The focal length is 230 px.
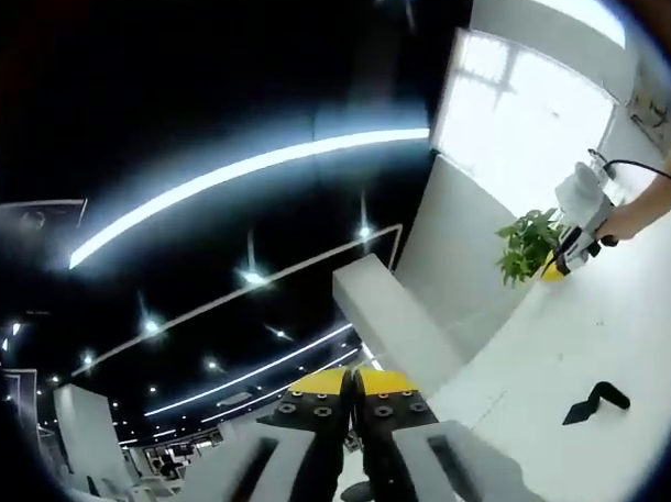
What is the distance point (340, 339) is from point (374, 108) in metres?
3.958

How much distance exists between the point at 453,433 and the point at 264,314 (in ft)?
10.691

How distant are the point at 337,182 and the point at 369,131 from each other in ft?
2.052

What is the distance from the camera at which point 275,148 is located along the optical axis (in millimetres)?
1578

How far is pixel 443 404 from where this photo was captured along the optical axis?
0.566 meters

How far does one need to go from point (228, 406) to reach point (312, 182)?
5.096m

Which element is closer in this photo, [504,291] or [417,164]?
[504,291]

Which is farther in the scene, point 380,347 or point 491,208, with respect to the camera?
point 380,347

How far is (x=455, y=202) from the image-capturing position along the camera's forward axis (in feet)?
7.523

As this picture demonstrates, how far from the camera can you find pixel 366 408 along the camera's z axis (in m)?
0.070

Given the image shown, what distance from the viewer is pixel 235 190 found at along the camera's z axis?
1.826 metres

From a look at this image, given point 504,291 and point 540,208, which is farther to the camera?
point 504,291

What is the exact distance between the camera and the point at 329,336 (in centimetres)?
415.8

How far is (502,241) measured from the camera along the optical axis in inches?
73.73

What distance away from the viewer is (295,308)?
3227mm

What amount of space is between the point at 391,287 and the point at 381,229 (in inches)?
29.69

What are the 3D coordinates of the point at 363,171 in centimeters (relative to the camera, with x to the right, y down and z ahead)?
(28.2, -81.4, 227.5)

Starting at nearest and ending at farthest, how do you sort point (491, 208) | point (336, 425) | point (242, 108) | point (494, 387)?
point (336, 425)
point (494, 387)
point (242, 108)
point (491, 208)

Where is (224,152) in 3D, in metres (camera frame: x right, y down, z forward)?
(-0.845, -0.755, 1.509)

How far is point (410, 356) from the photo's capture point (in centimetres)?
221.4

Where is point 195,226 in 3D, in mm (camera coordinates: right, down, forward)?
(-1282, -230, 1835)

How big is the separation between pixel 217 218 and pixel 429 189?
7.742ft

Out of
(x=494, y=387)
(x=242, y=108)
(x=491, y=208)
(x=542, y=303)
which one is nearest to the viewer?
(x=494, y=387)
